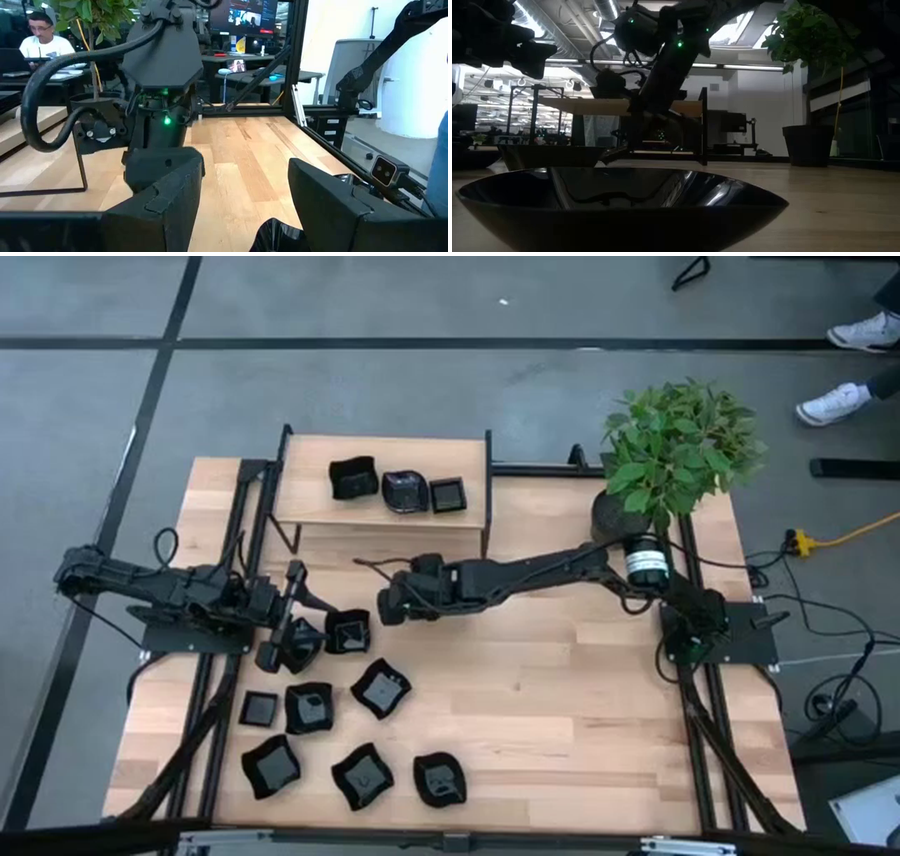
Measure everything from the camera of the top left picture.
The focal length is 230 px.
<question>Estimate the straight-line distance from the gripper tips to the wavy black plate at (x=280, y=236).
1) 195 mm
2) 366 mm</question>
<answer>1)</answer>
